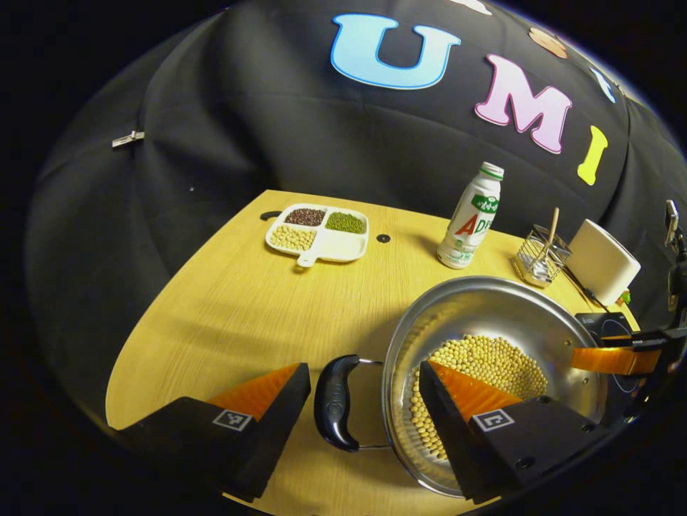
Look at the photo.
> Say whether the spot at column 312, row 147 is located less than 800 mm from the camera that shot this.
Yes.
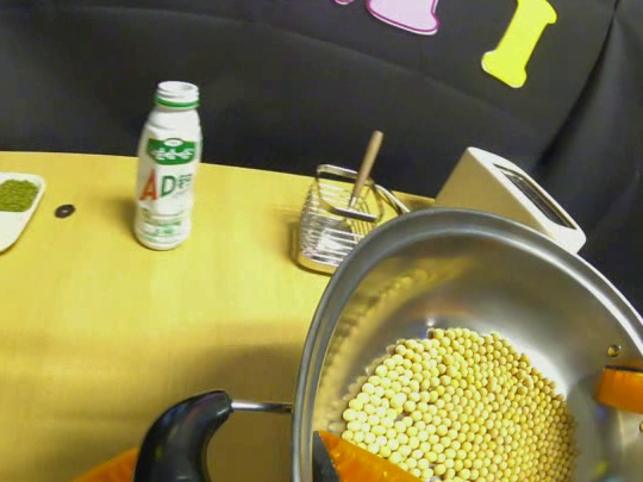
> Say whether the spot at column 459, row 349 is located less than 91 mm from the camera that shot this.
No.
